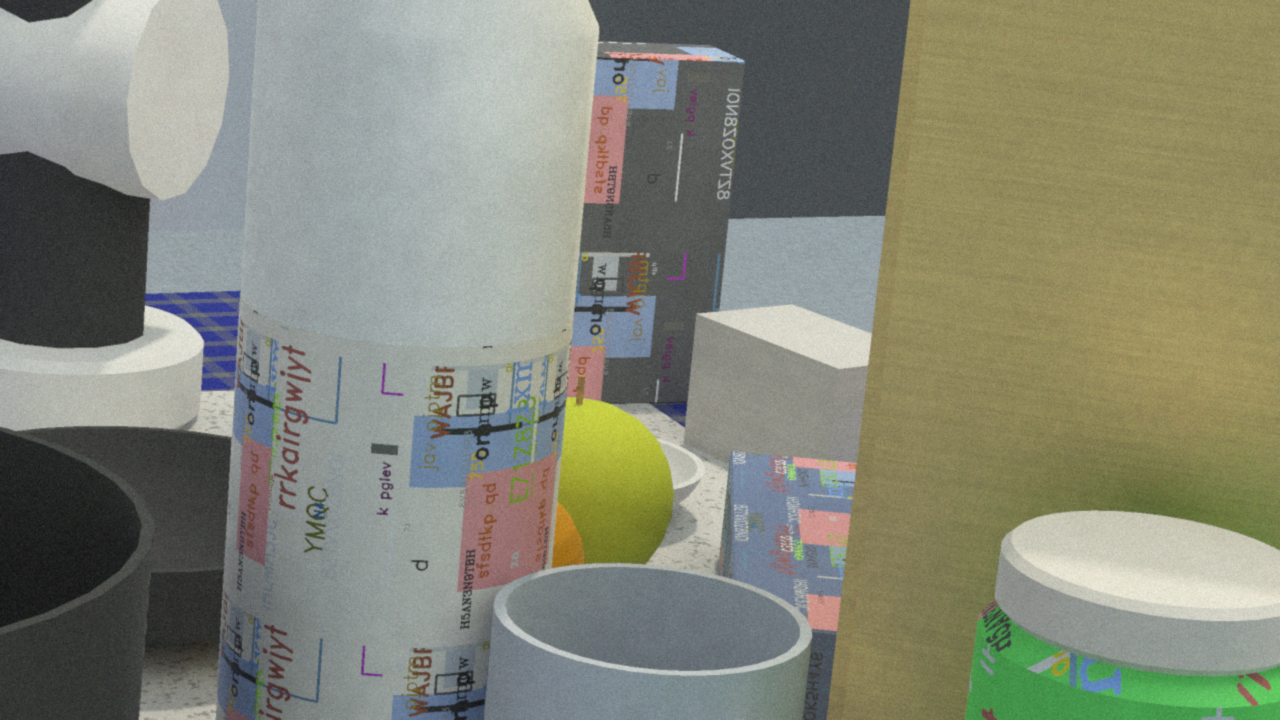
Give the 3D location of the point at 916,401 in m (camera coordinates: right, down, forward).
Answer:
(0.067, 0.010, 0.695)

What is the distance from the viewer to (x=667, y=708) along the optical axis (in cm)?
69.0

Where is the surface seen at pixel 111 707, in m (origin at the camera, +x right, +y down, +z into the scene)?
(-0.121, 0.080, 0.653)

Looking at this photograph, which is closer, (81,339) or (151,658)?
(151,658)

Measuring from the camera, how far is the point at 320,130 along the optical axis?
27.73 inches

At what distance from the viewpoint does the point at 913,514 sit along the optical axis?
70.2 cm

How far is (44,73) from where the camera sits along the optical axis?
109.1 centimetres

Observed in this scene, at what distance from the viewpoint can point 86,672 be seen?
0.636 meters

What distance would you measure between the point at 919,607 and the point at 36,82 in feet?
1.694

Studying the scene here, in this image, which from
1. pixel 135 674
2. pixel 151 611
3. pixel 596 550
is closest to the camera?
pixel 135 674

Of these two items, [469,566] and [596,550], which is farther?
[596,550]

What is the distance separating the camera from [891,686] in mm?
713

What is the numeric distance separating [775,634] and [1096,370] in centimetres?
12.0

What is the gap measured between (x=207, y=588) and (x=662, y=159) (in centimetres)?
41.1

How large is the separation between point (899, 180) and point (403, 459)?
0.472 feet

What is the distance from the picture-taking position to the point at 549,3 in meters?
0.710

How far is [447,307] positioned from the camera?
711 mm
